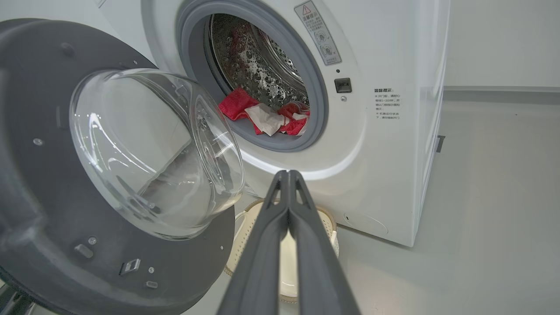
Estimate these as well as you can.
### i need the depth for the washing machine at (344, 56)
24.4 centimeters

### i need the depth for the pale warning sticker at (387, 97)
24.2 centimeters

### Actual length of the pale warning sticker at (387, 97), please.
3.8 centimeters

